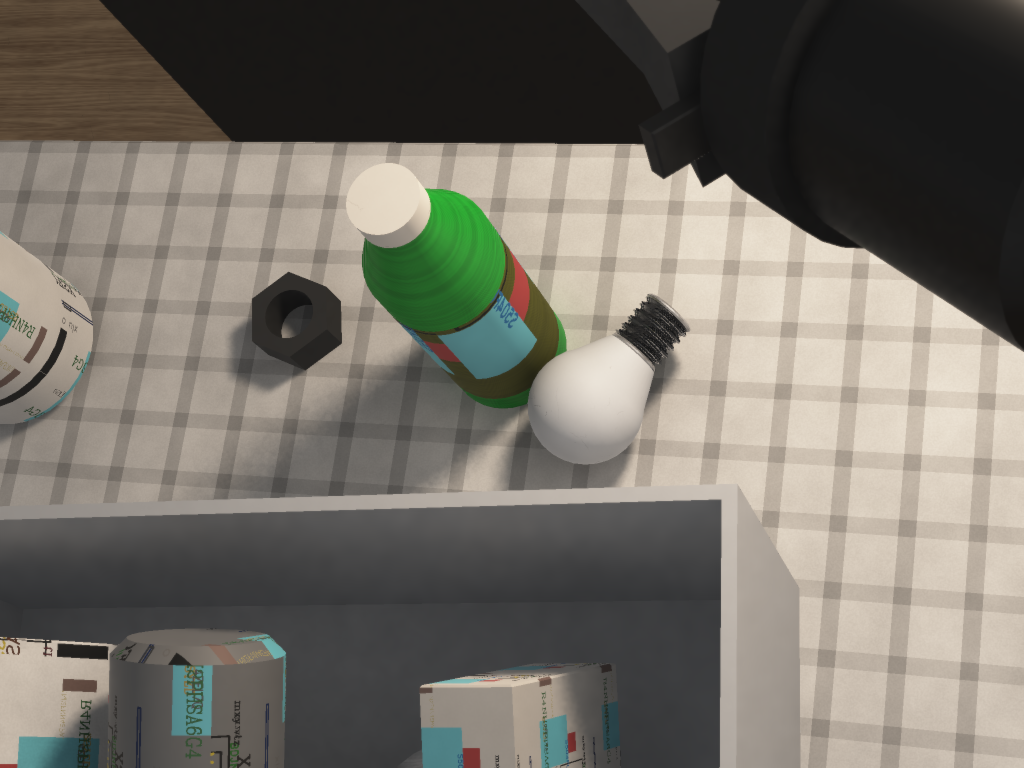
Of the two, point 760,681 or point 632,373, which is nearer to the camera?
point 760,681

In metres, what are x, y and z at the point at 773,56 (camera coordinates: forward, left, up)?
(0.371, -0.054, 0.068)

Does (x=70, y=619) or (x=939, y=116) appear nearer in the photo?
(x=939, y=116)

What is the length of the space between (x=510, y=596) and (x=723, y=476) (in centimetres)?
10.9

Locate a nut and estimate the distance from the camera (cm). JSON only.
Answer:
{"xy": [279, 308], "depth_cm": 87.6}

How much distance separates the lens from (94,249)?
0.930m

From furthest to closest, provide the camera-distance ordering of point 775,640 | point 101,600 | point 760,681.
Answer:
point 101,600 → point 775,640 → point 760,681

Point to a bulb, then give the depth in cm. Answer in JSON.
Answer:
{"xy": [603, 386], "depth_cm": 77.6}

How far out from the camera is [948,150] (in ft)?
1.103

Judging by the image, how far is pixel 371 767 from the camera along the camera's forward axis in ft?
2.615

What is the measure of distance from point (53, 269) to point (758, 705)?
0.471 m

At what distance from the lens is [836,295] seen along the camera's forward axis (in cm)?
81.1

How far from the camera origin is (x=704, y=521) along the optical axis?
2.129ft

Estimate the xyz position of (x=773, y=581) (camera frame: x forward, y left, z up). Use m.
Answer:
(0.696, -0.101, -0.077)

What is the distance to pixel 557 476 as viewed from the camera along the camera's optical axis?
820 mm

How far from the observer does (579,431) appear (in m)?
0.776

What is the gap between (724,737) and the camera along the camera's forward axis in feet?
1.944

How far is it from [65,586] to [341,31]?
0.674 metres

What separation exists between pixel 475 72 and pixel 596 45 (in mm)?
116
